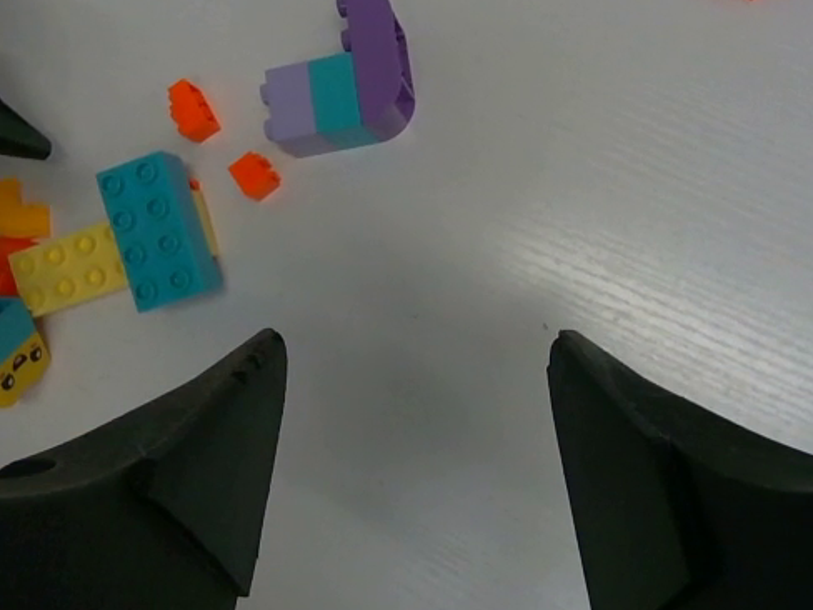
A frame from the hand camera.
[request] To separate the purple-teal lego near [374, 37] from the small teal block near [147, 197] by inserting the gripper between them, on which side of the purple-teal lego near [374, 37] does it enter in the image, left or right?
[reply] left
[request] If rows were numbered upward starting from the bottom edge, which of the small teal block near [147, 197] or the purple-teal lego near [374, 37] would be in a higher-numbered row?
[reply] the purple-teal lego
[request] Tap the purple-teal lego near [374, 37] on its side nearest the small teal block near [147, 197]. Does it scoot right or left as the camera sees it?
[reply] right
[request] With y pointing up, when moving the mouse from the teal brick near [334, 84] to the small teal block near [147, 197], is the vertical offset positive or negative?
[reply] negative
